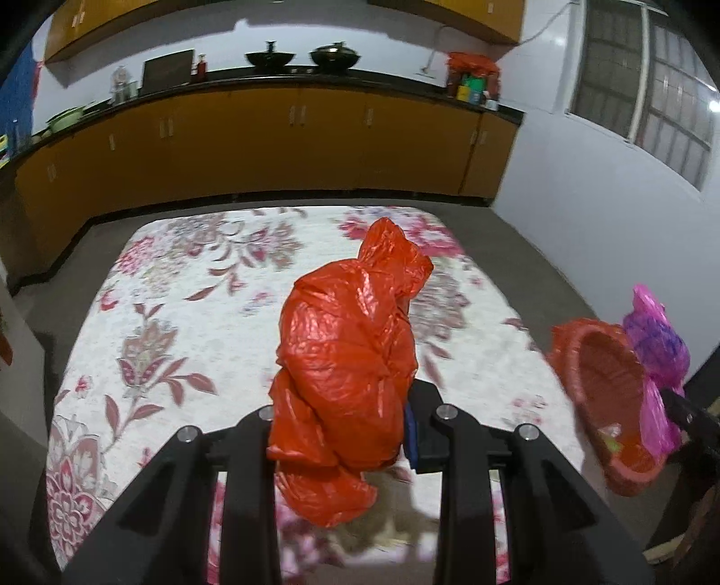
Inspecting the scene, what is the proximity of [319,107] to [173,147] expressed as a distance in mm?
859

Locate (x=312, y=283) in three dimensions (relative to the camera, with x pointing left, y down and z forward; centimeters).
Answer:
(1.5, -0.3, 8.9)

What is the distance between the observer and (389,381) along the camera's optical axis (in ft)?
0.253

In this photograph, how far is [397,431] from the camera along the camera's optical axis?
0.073 m

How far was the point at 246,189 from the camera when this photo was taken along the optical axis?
4.825 ft

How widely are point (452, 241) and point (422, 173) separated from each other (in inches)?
57.37

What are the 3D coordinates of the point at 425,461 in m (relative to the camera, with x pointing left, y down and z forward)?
(-0.018, 0.045, 0.062)

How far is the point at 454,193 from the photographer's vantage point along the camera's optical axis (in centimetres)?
185.0

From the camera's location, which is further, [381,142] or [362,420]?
[381,142]

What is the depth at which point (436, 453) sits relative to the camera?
2.49 inches

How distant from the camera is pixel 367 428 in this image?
0.069 metres

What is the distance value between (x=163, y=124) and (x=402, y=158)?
4.821 feet

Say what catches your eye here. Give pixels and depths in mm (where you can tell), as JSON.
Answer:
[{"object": "basket", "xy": [598, 360]}, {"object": "pink bag", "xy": [656, 342]}, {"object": "crumpled orange plastic bag", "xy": [346, 355], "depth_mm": 75}, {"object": "window", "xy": [652, 90]}, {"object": "floral-covered table", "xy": [179, 315], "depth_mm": 253}]

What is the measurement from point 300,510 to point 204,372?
0.609 ft

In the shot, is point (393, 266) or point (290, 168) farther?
point (290, 168)

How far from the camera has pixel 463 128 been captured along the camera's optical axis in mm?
1486

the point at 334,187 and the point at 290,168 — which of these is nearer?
the point at 290,168

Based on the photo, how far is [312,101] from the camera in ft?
3.997
